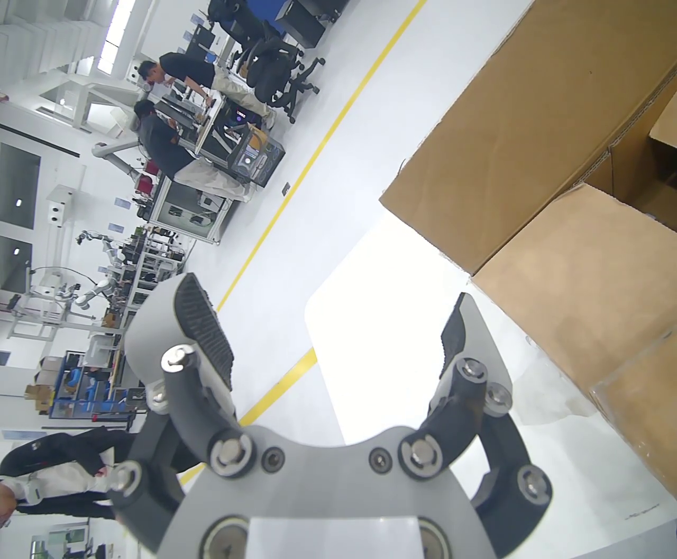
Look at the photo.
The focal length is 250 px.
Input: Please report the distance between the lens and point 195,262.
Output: 162.5 inches
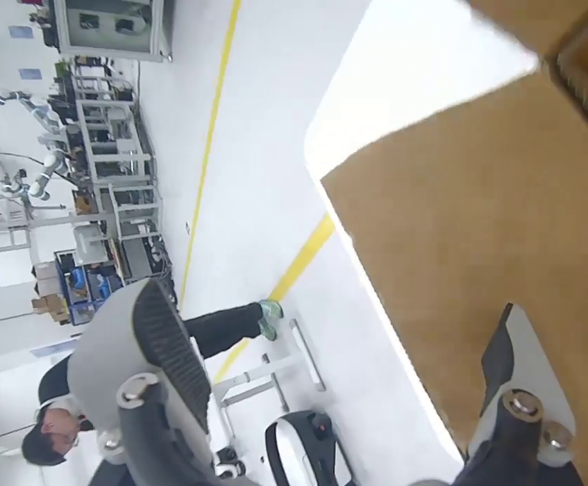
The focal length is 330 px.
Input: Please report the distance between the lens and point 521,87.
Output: 6.2 inches
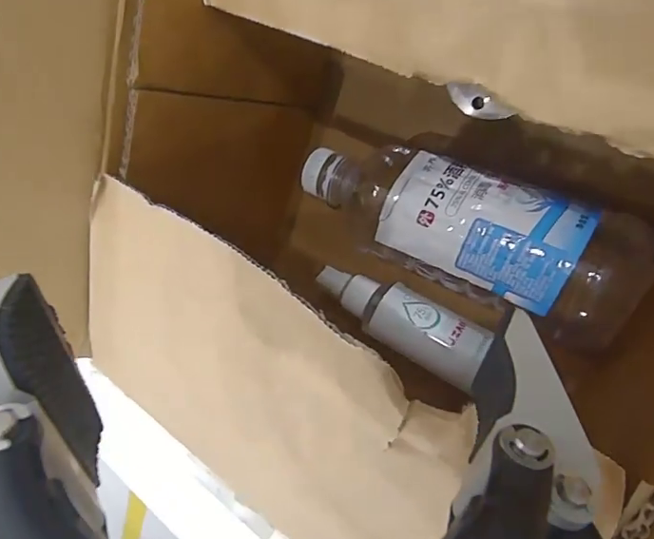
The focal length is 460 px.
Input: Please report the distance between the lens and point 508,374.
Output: 4.0 inches
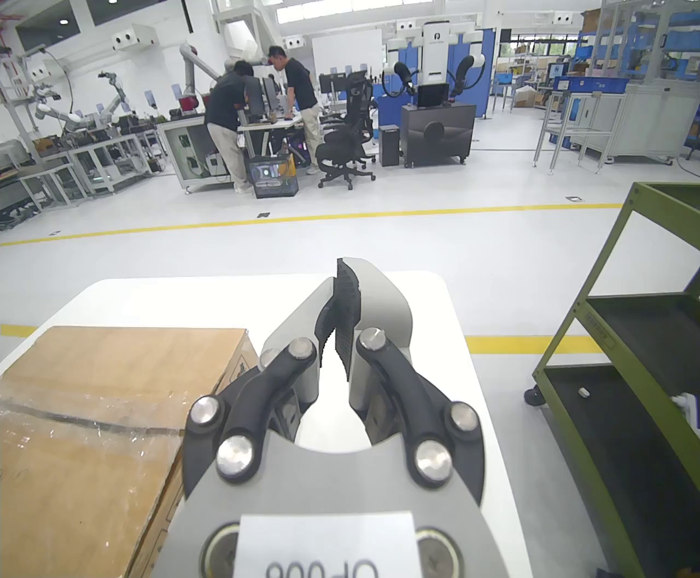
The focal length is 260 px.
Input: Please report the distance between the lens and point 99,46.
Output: 179.8 inches
